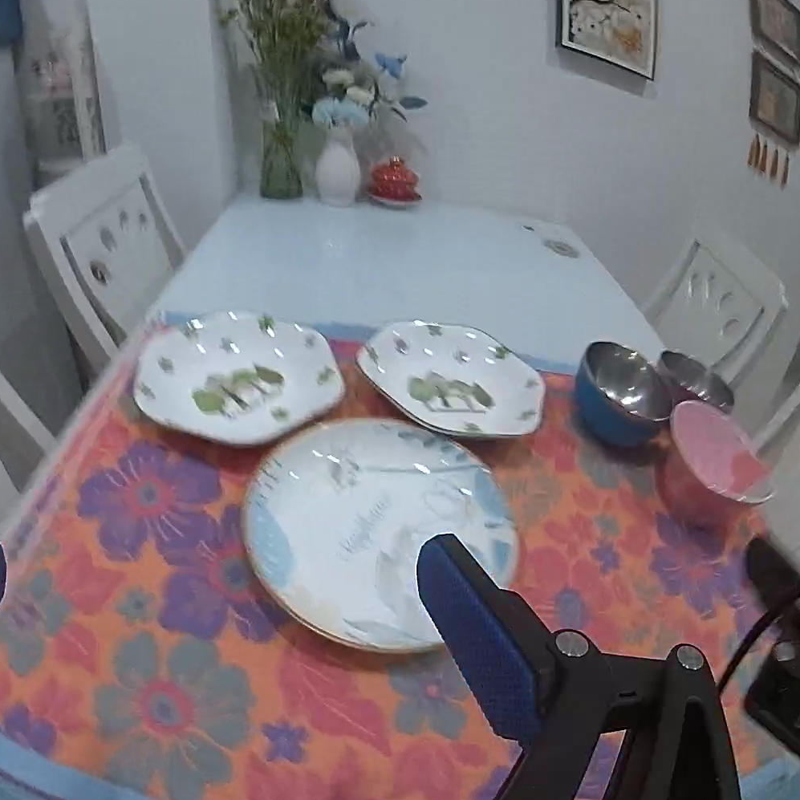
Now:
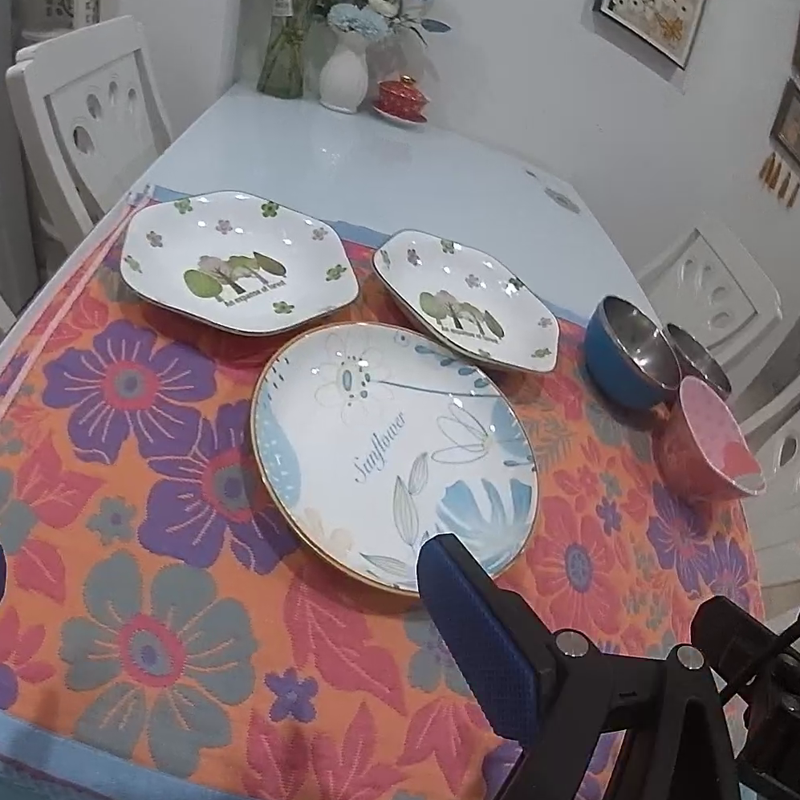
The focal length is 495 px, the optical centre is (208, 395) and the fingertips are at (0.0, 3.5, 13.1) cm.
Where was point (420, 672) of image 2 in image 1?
[405, 718]
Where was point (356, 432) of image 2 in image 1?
[343, 516]
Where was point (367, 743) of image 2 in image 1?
[354, 780]
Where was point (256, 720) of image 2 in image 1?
[253, 761]
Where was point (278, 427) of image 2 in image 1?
[272, 520]
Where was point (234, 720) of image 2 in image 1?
[235, 762]
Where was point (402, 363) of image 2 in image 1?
[386, 450]
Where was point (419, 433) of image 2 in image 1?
[403, 510]
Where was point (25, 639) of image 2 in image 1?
[63, 700]
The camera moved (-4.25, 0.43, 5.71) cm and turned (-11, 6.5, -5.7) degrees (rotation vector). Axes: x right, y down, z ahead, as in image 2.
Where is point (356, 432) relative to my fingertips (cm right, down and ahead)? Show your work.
In image 1: (343, 516)
Lens distortion: small
Without the rotation = (343, 516) rotated by (11, -6.5, 5.7) degrees = (274, 426)
Disparity in x = 274 - 356 = -82 px
Pixels from centre = 274 - 208 = 66 px
Depth = (focal length × move right - pixels from centre × move ahead) / disparity = (495 × (-4.25) - 66 × 5.71) / (-82) = (-2103.75 - 376.86) / (-82) = -2480.61 / (-82) = 30.3 cm
Right of the camera ≈ 9.4 cm
Down from the camera ≈ 2.3 cm
Offset = (right, down, depth) - fingertips = (9.4, 2.3, 30.3) - (0.0, 3.5, 13.1) = (9.4, -1.2, 17.2) cm
Is that point where the fingertips would close? no
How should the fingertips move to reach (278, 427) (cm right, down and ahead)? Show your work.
In image 1: (272, 520)
Lens distortion: small
Without the rotation = (272, 520) rotated by (11, -6.5, 5.7) degrees = (207, 425)
Disparity in x = 207 - 278 = -71 px
Pixels from centre = 207 - 208 = -1 px
Depth = (focal length × move right - pixels from centre × move ahead) / disparity = (495 × (-4.25) - (-1) × 5.71) / (-71) = (-2103.75 - (-5.71)) / (-71) = -2098.04 / (-71) = 29.5 cm
Right of the camera = (x - centre x) × depth / focal length = (278 - 208) × 29.5 / 495 = 4.2 cm
Down from the camera = (y - centre y) × depth / focal length = (427 - 395) × 29.5 / 495 = 1.9 cm
Offset = (right, down, depth) - fingertips = (4.2, 1.9, 29.5) - (0.0, 3.5, 13.1) = (4.2, -1.6, 16.4) cm
Is that point where the fingertips would close? no
